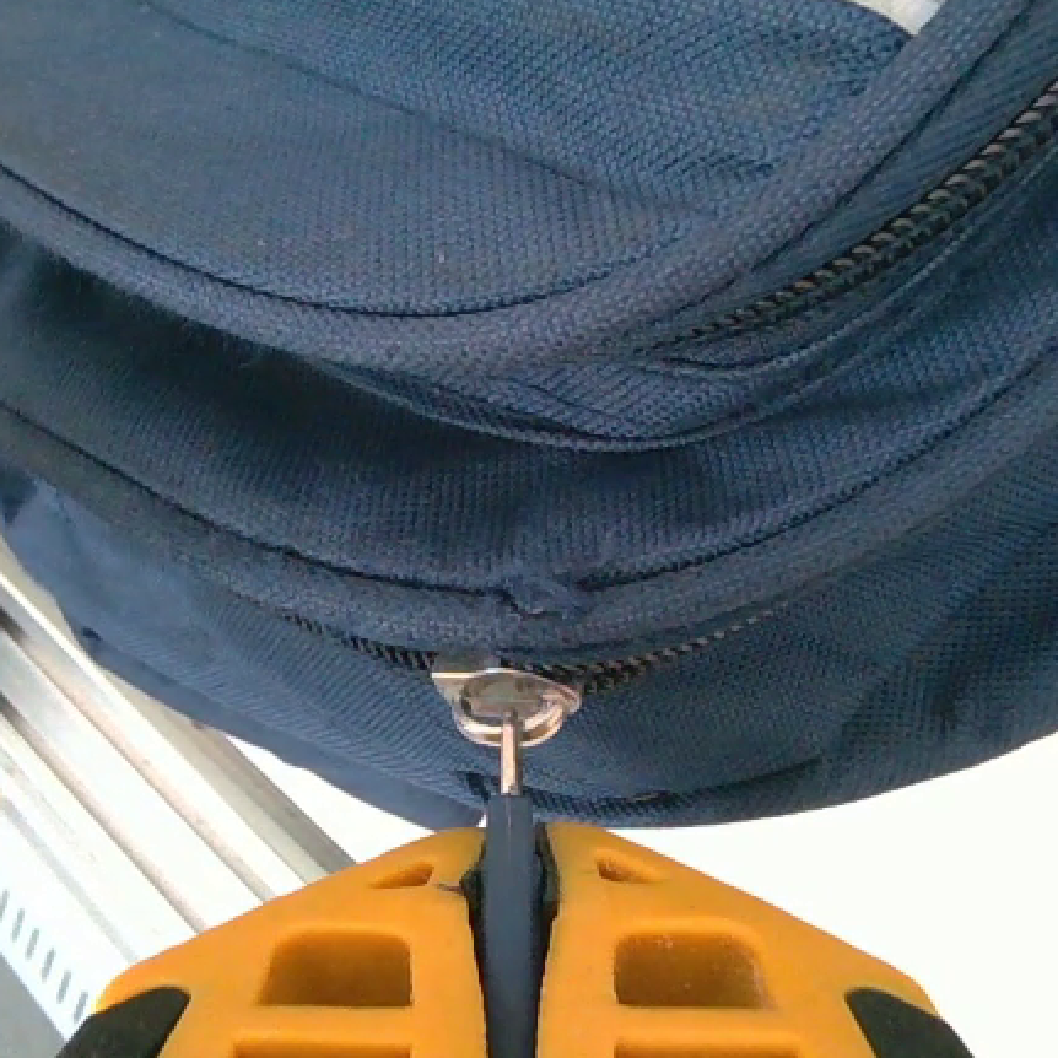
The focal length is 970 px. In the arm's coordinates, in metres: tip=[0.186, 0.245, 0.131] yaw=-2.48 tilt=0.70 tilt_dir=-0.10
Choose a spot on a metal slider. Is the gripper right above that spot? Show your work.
Metal slider: at (499, 698)
Spot straight below the gripper: (610, 821)
Error right in the picture ~ 0.003 m
Error up in the picture ~ 0.019 m
Picture right, in the arm's axes = (cos(yaw), sin(yaw)) = (cos(-2.48), sin(-2.48)) = (-0.789, -0.614)
Picture up, in the arm's axes = (-sin(yaw), cos(yaw)) = (0.614, -0.789)
Move = error right * picture right + error up * picture up = 0.003 * (-0.789, -0.614) + 0.019 * (0.614, -0.789) = (0.009, -0.017) m
New position = tip + move = (0.186, 0.245) + (0.009, -0.017) = (0.195, 0.228) m
Length of the move = sqrt(0.009**2 + (-0.017)**2) = 0.019 m
Lined up (within 0.02 m)? 0.019 < 0.02, so yes
